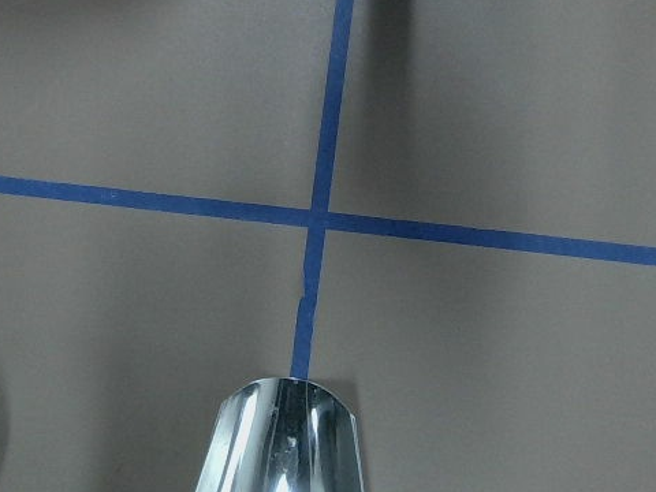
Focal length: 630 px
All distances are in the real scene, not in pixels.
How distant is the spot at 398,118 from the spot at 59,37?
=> The distance is about 20.5 cm.
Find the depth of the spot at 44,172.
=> I'd estimate 36.0 cm.
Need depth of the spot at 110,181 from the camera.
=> The depth is 36.0 cm.
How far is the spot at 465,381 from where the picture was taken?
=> That's 35.4 cm.
